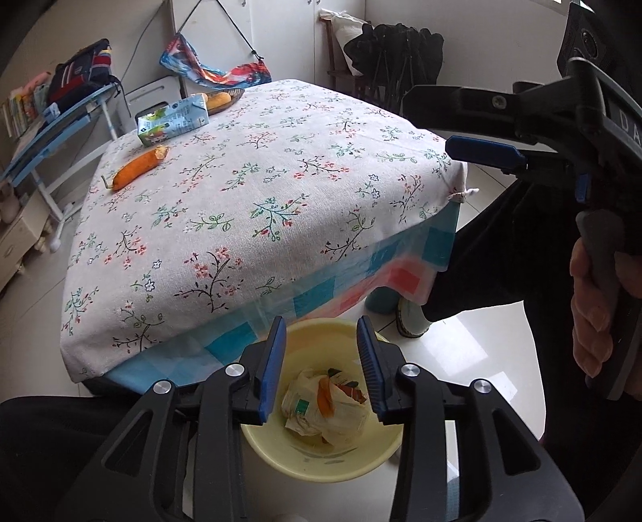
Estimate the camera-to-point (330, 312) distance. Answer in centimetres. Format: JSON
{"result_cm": 36.1}
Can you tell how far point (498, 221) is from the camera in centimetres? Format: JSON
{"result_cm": 26.8}
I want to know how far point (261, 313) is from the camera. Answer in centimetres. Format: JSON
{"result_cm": 24.7}
